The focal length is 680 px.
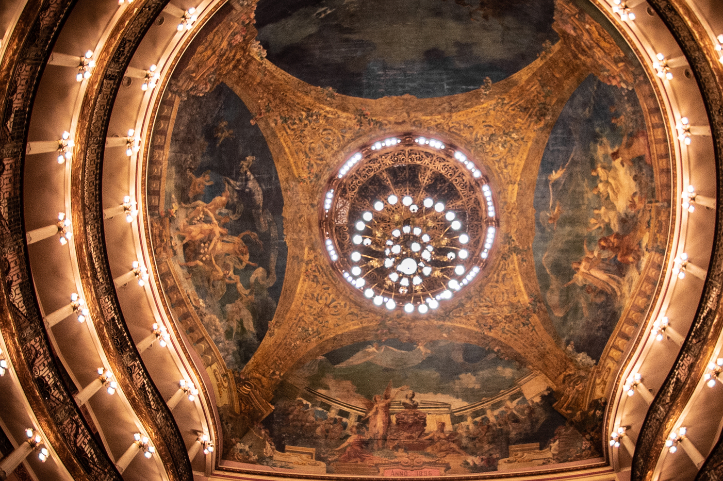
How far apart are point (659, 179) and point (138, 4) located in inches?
549

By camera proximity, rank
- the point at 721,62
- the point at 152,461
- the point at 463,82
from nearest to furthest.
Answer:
the point at 721,62 → the point at 152,461 → the point at 463,82

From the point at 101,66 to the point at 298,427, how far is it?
454 inches

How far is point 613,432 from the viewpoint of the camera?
59.5 ft

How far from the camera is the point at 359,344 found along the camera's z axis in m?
22.3

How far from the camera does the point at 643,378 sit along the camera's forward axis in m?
18.2

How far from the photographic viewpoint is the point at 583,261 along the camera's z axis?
2050cm

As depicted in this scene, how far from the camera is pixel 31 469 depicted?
15.0 meters

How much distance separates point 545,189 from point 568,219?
3.95 feet

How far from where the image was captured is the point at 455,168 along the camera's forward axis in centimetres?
2266

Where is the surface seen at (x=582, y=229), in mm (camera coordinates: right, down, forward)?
(6839, -337, 20583)

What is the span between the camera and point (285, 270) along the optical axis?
2234cm

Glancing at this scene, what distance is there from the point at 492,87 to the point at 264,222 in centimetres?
839

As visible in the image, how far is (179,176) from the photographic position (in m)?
20.2

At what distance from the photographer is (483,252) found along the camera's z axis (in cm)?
2238

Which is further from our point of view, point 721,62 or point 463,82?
point 463,82

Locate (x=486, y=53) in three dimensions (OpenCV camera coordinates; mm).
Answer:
(3800, -5659, 20476)

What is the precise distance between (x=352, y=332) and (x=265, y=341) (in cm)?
285

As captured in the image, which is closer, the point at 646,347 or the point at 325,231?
the point at 646,347

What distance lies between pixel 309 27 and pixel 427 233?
7.76 metres

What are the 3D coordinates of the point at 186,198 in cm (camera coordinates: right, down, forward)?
(-511, -122, 2047)

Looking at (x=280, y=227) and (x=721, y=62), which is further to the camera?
(x=280, y=227)

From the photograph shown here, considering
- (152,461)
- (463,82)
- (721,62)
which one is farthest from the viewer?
(463,82)
